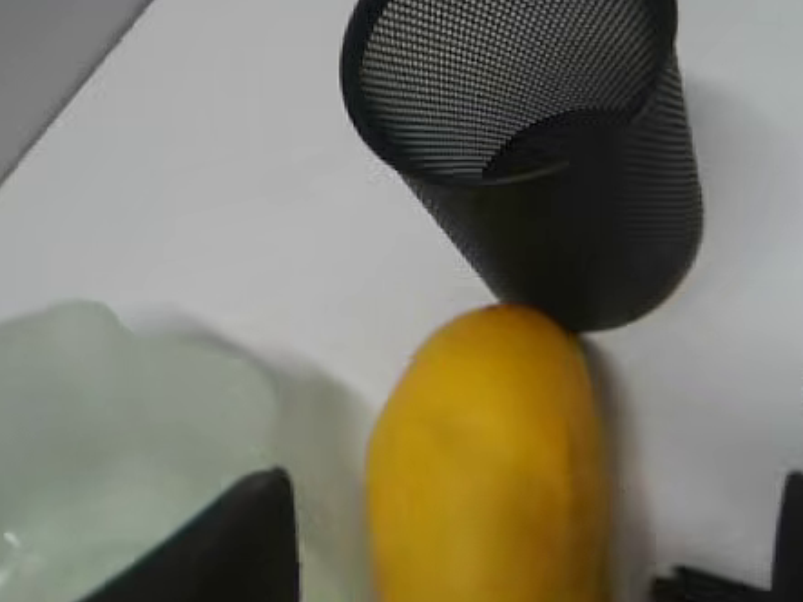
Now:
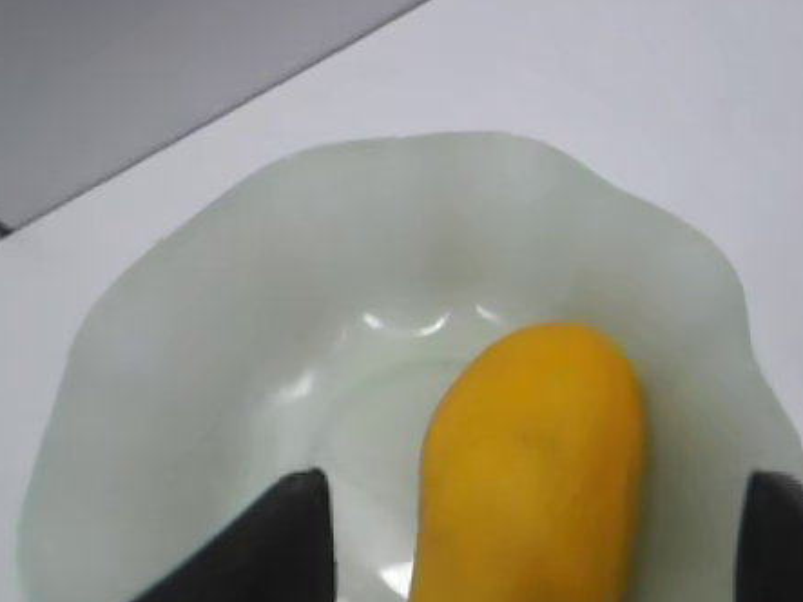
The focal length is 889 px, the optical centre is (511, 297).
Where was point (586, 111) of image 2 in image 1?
[155, 237]
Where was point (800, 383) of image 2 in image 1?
hidden
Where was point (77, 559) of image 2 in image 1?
out of view
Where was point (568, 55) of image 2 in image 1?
[128, 190]
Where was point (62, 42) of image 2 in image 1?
out of view
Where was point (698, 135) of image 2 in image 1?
[259, 214]
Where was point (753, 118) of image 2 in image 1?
[303, 177]
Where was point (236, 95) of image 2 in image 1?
out of view
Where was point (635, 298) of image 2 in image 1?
[176, 414]
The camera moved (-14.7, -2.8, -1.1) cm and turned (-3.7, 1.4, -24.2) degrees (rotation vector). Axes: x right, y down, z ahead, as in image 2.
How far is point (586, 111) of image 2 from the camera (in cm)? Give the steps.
In image 1: (155, 237)
Lens distortion: small
Without the rotation = (155, 237) rotated by (3.7, -1.4, 24.2) degrees = (195, 31)
Disparity in x = 195 - 586 = -391 px
Pixels from centre = 195 - 511 = -316 px
Depth = (focal length * move right - pixels from centre * move ahead) / disparity = (889 * (-14.7) - (-316) * (-1.1)) / (-391) = (-13068.3 - 347.6) / (-391) = -13415.9 / (-391) = 34.3 cm
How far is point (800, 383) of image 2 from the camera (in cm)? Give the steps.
In image 1: hidden, so can't triangulate
Depth ~ 29.8 cm
